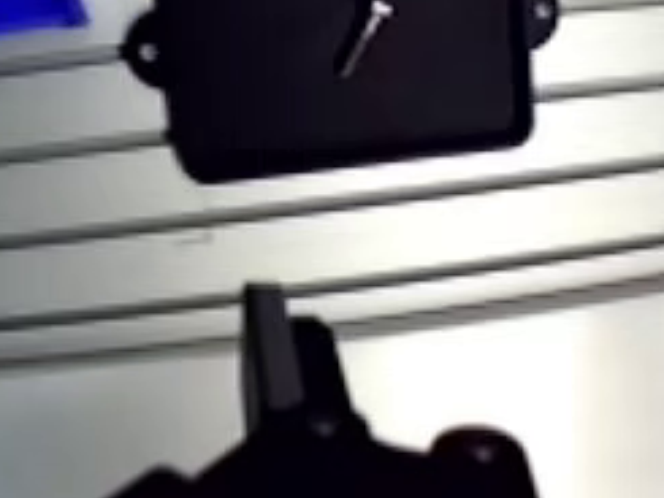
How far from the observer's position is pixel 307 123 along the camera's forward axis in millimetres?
572

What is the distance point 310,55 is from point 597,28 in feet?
0.566

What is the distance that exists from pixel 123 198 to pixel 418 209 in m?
0.170

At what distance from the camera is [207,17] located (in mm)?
544

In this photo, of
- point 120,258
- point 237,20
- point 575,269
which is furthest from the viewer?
point 575,269

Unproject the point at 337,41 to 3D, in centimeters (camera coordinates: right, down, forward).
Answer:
(0.4, -11.3, 56.1)

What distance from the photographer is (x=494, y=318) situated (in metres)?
0.627

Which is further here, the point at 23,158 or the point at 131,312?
the point at 131,312

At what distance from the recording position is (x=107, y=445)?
610 millimetres

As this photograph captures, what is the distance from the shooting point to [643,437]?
66.7cm

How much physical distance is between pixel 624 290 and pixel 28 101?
0.378 metres

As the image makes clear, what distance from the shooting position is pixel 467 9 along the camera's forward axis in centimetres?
56.7

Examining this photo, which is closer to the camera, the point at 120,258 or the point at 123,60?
the point at 123,60

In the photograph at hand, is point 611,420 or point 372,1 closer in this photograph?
point 372,1

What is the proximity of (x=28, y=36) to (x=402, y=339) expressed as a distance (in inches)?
10.94

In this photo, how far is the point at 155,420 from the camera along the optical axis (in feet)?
1.977

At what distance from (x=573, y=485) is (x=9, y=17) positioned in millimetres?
459

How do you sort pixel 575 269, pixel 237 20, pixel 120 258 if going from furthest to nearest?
pixel 575 269
pixel 120 258
pixel 237 20

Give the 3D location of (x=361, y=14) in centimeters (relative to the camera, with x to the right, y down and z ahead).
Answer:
(1.7, -12.7, 55.7)

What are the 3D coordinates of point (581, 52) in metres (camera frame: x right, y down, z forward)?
(0.148, -0.112, 0.590)

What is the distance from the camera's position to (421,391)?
63.3cm

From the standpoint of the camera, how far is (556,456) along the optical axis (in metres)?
0.660

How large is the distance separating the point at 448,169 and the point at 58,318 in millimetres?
243
